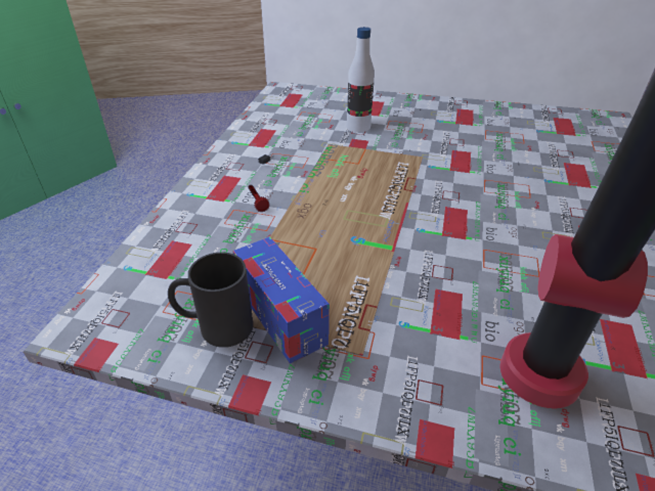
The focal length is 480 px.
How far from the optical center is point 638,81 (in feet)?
3.985

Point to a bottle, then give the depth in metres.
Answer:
[360, 85], 1.105 metres

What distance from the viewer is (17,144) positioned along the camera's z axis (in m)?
1.925

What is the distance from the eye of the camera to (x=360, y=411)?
59.4 centimetres

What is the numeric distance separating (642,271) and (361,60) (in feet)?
2.542

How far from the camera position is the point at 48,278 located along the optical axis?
171.8 centimetres

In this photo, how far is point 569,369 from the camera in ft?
1.938

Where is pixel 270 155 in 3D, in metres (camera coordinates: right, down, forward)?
(-0.129, -0.201, 1.066)

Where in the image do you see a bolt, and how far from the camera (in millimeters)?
(260,202), 900 millimeters

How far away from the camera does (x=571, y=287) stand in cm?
49.9

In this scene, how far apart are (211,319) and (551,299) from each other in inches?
15.97

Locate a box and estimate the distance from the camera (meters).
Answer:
[285, 300], 0.620 meters

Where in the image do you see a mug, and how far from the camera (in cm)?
(218,306), 61.0 cm

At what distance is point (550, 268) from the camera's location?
522 millimetres

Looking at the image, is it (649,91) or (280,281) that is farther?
(280,281)

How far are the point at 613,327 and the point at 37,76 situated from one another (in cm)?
213.9

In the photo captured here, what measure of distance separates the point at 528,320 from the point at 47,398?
4.297ft

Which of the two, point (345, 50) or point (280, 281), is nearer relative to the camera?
point (280, 281)

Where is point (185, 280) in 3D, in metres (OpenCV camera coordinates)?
(-0.190, 0.047, 0.628)

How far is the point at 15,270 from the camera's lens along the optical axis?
175.0 centimetres
